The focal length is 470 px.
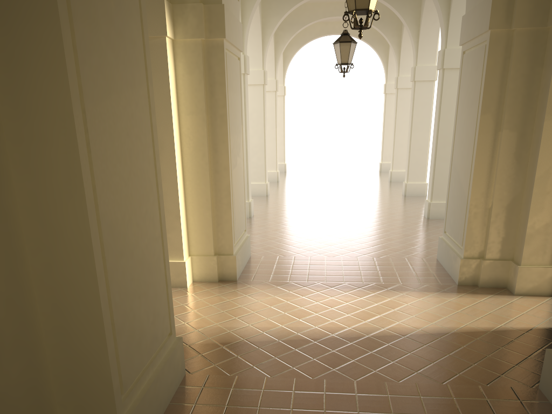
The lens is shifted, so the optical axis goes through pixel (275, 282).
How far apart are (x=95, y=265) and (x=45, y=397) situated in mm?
1042

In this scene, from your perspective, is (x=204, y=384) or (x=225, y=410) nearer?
(x=225, y=410)

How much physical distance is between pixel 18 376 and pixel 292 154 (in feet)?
110

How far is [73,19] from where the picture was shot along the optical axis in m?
2.71

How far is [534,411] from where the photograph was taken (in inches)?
165

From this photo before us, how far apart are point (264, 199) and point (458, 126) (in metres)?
8.63

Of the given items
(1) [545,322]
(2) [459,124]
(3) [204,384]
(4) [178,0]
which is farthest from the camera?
(2) [459,124]

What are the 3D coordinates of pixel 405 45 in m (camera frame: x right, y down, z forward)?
(4.82, -8.84, 17.62)

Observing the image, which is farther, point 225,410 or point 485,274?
point 485,274

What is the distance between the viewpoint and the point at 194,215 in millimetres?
7397

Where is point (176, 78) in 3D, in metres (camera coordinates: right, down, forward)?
(-1.43, -2.92, 6.77)

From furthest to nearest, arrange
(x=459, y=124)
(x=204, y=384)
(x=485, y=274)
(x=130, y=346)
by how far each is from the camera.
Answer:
(x=459, y=124) > (x=485, y=274) > (x=204, y=384) > (x=130, y=346)

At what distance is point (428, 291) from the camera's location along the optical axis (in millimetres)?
7117

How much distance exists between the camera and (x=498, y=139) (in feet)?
22.0

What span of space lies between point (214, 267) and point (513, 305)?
14.6 ft

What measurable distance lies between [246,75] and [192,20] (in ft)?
18.0

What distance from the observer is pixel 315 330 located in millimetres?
5887

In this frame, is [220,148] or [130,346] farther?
[220,148]

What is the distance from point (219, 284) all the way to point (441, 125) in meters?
7.40

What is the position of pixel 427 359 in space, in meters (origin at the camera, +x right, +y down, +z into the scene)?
(1.65, 0.84, 5.13)

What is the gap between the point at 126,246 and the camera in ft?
11.5

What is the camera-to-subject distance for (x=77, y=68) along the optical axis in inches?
110

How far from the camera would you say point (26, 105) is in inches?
108
